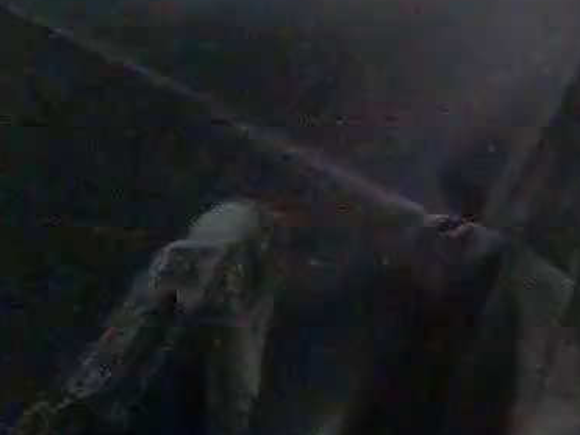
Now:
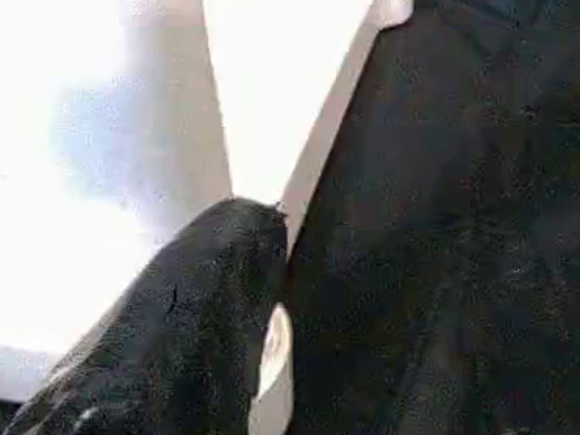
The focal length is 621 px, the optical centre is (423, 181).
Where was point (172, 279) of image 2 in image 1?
on the gripper
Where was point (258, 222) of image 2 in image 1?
on the gripper
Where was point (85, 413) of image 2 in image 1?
on the gripper
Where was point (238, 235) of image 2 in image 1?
on the gripper
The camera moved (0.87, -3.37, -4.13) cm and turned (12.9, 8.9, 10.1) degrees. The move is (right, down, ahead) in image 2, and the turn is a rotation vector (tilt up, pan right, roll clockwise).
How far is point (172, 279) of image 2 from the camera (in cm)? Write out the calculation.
In image 1: it moves with the camera, so can't triangulate
Depth ≈ 7.5 cm
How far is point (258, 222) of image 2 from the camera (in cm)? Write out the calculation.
In image 1: it moves with the camera, so can't triangulate
Depth ≈ 9.1 cm
